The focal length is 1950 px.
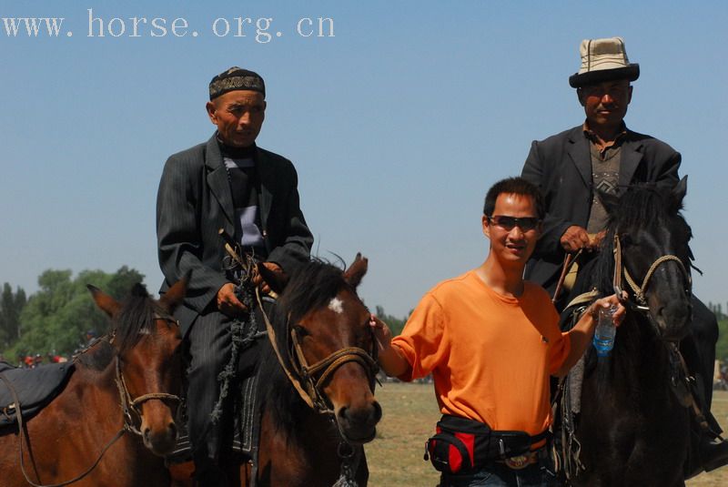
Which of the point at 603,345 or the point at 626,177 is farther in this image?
the point at 626,177

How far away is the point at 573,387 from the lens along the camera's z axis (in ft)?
41.2

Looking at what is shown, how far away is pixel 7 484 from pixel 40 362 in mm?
21556

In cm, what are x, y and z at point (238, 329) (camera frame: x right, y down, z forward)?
(-78, 53, 1215)

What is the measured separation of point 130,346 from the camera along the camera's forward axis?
11.6 metres

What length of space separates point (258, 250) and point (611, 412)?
8.43ft

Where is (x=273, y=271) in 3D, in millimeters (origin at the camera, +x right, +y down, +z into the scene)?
(-501, 156, 10805)

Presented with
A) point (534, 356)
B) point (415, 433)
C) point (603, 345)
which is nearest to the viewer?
point (534, 356)

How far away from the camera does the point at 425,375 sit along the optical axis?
8942 millimetres

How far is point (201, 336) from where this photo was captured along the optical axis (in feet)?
40.1

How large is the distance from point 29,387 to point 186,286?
1251 mm

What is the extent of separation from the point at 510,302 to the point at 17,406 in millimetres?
4528

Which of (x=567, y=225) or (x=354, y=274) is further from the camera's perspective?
(x=567, y=225)

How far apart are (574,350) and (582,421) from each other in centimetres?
317

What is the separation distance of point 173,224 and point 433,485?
45.9 ft

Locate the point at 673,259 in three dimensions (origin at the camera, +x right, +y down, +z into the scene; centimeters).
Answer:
(182, 10, 1147)

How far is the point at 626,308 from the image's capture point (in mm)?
12044

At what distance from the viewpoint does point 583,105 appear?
14354mm

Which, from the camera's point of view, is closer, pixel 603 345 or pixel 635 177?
pixel 603 345

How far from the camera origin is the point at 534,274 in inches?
551

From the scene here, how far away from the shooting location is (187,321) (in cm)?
1260

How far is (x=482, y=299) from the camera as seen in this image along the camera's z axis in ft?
28.7

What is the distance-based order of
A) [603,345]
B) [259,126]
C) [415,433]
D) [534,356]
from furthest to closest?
[415,433] → [259,126] → [603,345] → [534,356]
